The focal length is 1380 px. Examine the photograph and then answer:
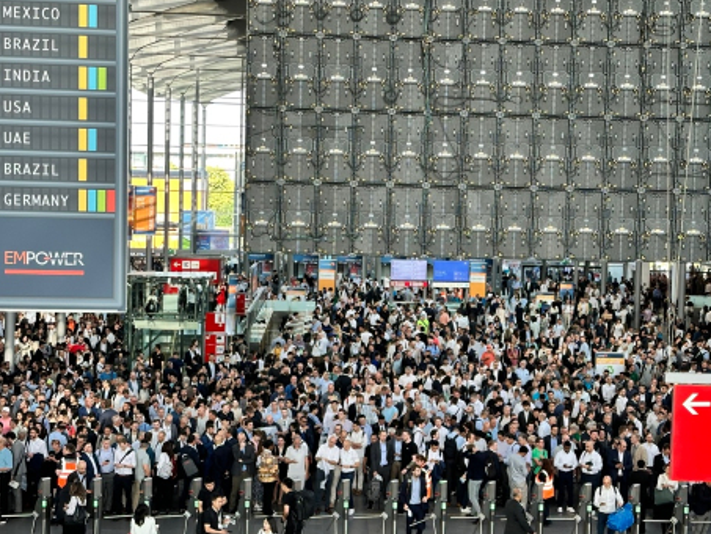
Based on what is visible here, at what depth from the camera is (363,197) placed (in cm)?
1942

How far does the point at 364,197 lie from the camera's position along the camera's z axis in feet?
63.7

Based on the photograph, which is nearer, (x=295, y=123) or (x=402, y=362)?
(x=295, y=123)

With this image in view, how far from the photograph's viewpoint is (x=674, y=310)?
146ft

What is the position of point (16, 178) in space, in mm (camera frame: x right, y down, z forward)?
(-4027, -1054, 16622)

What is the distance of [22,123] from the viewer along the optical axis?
16590 millimetres

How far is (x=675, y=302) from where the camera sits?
45842mm

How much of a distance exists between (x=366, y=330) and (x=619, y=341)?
253 inches

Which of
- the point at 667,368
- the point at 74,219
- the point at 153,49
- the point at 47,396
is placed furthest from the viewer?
the point at 153,49

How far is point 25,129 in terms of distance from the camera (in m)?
16.6

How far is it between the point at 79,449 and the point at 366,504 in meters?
4.60

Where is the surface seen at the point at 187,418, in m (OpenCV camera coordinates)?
(-2.64, 2.38, 21.85)

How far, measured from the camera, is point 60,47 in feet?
54.8

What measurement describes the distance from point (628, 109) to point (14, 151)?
27.6ft

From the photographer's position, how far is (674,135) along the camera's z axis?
1943cm

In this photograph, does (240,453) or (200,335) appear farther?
(200,335)

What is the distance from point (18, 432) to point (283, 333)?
16599 millimetres

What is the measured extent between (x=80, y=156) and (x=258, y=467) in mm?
5576

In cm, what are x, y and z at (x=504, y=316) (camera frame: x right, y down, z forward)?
(432, 143, 3994)

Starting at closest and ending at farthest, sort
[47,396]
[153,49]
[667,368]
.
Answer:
1. [47,396]
2. [667,368]
3. [153,49]

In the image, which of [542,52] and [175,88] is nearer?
[542,52]

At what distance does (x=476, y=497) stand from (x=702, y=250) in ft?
15.8

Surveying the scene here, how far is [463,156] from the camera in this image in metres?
19.4
